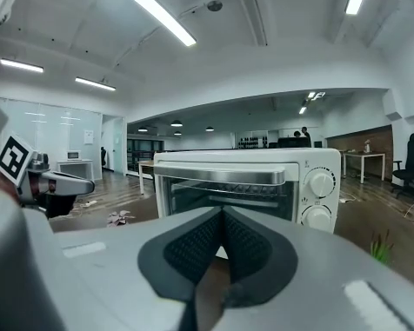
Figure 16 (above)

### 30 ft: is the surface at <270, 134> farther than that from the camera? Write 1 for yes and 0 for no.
0

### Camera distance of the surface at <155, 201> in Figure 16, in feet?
2.3 ft

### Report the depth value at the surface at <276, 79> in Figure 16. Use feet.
6.1 ft

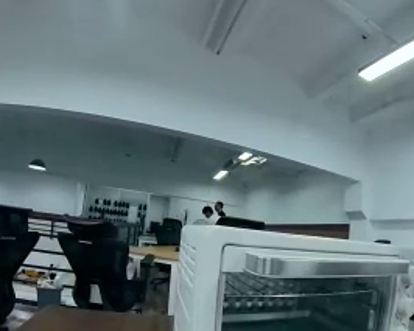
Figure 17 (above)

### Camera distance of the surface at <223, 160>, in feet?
14.2 ft

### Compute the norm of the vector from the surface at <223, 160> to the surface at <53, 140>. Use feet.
9.6 ft

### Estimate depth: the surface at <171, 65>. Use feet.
9.0 ft

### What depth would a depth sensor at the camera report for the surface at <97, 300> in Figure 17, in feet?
5.0 ft

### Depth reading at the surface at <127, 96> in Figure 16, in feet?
14.1 ft

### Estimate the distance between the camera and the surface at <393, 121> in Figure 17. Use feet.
9.2 ft

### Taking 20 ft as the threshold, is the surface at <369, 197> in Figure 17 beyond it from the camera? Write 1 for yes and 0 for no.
0

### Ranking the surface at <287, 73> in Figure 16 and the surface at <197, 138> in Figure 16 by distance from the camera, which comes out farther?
The surface at <197, 138> in Figure 16

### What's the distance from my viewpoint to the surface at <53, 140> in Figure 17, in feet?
12.5 ft

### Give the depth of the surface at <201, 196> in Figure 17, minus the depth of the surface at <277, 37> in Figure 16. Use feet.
8.7 ft

